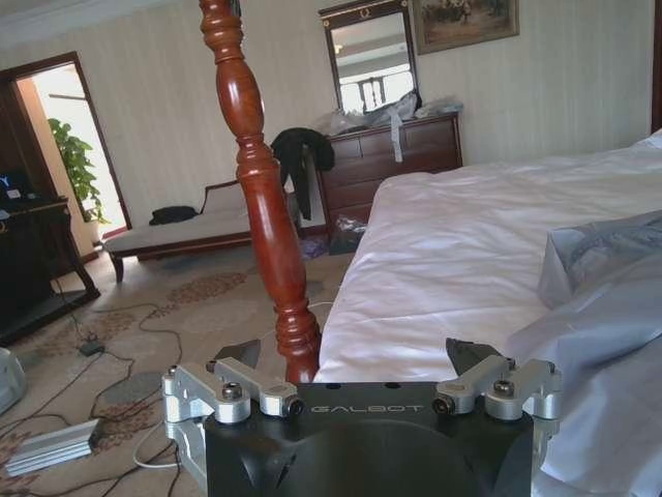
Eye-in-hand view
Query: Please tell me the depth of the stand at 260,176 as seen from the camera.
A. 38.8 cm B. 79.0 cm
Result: B
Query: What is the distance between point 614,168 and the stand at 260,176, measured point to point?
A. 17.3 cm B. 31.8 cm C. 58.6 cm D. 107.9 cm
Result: D
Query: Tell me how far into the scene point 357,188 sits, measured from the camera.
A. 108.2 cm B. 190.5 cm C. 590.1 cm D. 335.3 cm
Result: D
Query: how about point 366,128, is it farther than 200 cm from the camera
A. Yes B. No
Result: A
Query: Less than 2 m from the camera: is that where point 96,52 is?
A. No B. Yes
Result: A
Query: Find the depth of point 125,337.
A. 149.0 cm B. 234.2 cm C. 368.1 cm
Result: B
